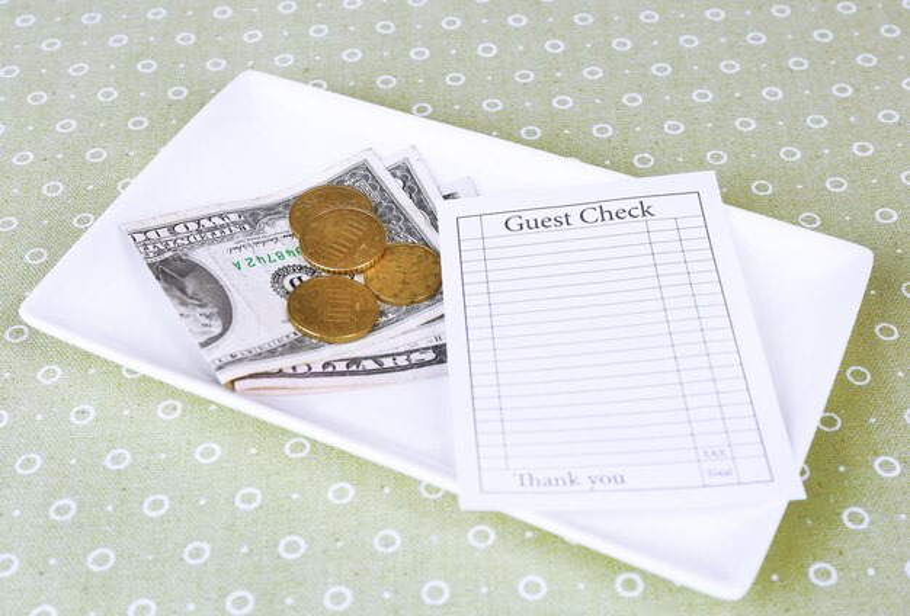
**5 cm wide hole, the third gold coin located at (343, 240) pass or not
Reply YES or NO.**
YES

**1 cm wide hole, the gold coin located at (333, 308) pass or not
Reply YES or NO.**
NO

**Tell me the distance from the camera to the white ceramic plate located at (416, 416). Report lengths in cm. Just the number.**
36.5

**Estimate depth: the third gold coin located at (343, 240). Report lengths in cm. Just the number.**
39.7

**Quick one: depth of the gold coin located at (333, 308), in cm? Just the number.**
38.2

